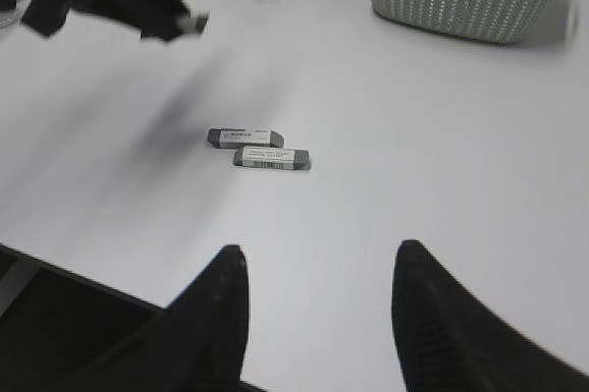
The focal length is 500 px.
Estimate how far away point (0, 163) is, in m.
0.422
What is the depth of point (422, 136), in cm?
44.3
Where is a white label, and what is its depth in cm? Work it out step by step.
Position in the image: (250, 136)
Edges: (220, 136), (270, 137)
Span in the image = sqrt((270 - 220)^2 + (137 - 136)^2) = 50 px
Actual span ≈ 4.3 cm
Depth = focal length * actual span / span in the image = 500 * 4.3 / 50 = 43.0 cm
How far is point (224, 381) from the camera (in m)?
0.097
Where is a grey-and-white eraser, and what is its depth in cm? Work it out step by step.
Position in the image: (257, 157)
Edges: (235, 156), (309, 160)
Span in the image = sqrt((309 - 235)^2 + (160 - 156)^2) = 74 px
Actual span ≈ 6.3 cm
Depth = focal length * actual span / span in the image = 500 * 6.3 / 74 = 42.6 cm
